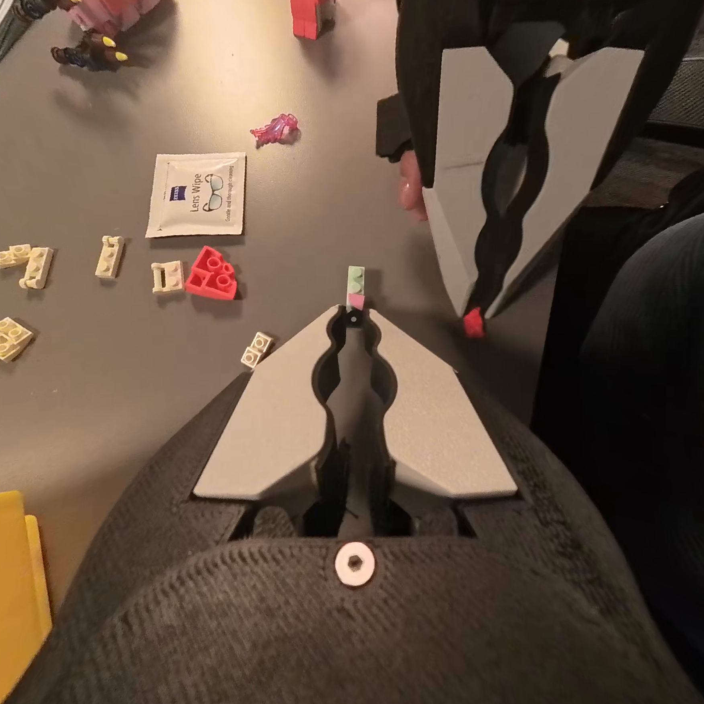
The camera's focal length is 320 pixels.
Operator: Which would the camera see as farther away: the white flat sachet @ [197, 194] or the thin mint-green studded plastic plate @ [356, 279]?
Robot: the white flat sachet
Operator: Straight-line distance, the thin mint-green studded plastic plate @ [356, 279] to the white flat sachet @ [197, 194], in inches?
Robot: 4.1 inches
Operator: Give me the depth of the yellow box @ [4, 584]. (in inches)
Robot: 4.2 inches
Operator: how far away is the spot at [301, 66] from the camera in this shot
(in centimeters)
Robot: 20.1 centimeters
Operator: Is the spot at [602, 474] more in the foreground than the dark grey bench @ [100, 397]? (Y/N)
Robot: N
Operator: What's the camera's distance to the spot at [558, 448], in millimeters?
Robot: 230 millimeters
